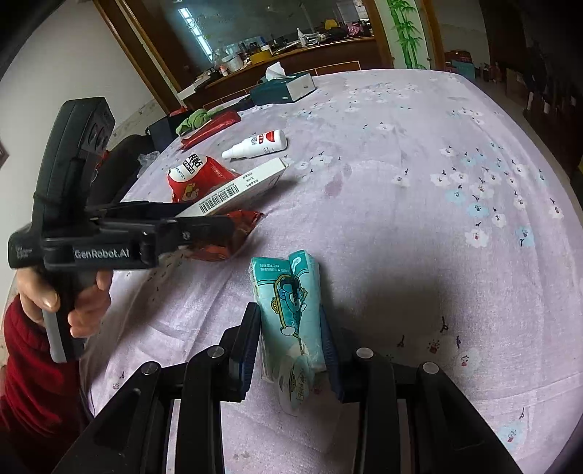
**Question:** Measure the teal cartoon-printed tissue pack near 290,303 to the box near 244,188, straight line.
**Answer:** 12.0 centimetres

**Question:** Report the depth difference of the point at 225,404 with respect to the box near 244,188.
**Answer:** -7.0 centimetres

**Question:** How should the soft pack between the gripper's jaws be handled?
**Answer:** Grip it lightly so the soft packaging isn't crushed or torn.

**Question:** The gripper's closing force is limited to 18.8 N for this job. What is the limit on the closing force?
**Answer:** The closing force is limited to 18.8 N.

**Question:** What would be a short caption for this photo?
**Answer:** Gripper over a cluttered dining table

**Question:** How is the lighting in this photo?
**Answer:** The scene is lit by soft indoor light, with a gentle shadow across the tablecloth.

